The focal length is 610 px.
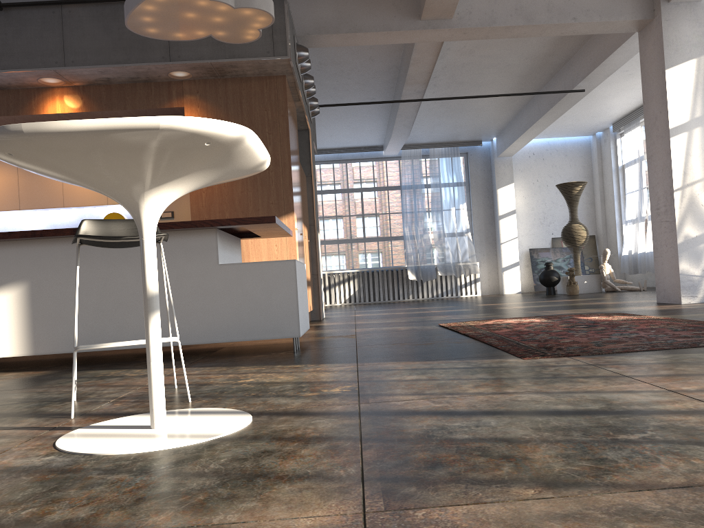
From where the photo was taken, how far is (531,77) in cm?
1087

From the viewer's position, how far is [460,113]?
12.9 meters

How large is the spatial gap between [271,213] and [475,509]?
18.0ft

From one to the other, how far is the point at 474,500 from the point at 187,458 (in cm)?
85

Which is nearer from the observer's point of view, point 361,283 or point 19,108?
point 19,108

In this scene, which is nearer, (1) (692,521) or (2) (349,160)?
(1) (692,521)

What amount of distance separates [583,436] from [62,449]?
152cm

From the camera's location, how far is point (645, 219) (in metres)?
14.0

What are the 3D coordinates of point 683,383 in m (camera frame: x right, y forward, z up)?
(1.14, 2.28, -0.40)

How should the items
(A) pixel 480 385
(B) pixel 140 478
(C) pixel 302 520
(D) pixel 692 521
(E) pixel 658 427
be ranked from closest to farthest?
(D) pixel 692 521 < (C) pixel 302 520 < (B) pixel 140 478 < (E) pixel 658 427 < (A) pixel 480 385

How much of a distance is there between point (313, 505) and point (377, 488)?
0.15 m

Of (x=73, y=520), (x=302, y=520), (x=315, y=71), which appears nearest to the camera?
(x=302, y=520)

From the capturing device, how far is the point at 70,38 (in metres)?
5.86

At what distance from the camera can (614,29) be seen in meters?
7.42

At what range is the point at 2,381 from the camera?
146 inches

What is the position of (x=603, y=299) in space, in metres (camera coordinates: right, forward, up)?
(3.45, 9.31, -0.34)

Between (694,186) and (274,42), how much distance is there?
491 cm

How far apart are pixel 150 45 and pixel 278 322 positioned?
3372 mm

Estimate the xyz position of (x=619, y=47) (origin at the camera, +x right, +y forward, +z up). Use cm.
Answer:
(330, 833, 314)

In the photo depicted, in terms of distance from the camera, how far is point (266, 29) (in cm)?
594

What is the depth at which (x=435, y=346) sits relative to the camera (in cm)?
415

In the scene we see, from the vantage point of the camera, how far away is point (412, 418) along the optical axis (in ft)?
6.49

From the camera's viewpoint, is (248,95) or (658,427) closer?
(658,427)
